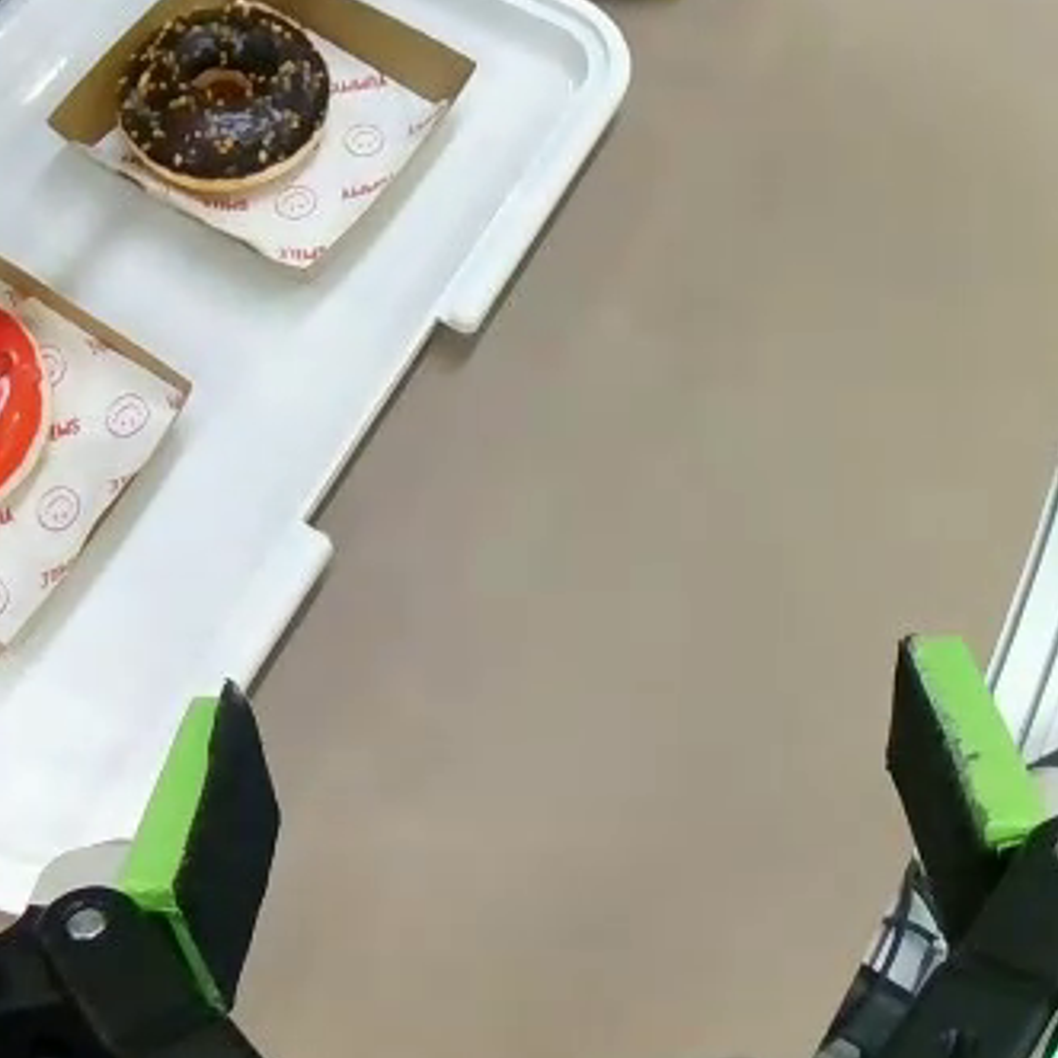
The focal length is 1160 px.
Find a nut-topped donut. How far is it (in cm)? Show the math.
Pixel: (231, 87)
Opposite edges: (131, 146), (317, 53)
Span in pixels = √((317 - 131)² + (146 - 53)²) = 208 px
True span ≈ 9.4 cm
Distance from the camera = focal length × true span / span in pixels = 1160 × 9.4 / 208 = 52.4 cm
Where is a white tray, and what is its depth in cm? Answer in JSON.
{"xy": [11, 765], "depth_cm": 36.8}
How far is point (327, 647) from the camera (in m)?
0.422
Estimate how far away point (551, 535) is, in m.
0.461
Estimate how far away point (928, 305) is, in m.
0.556
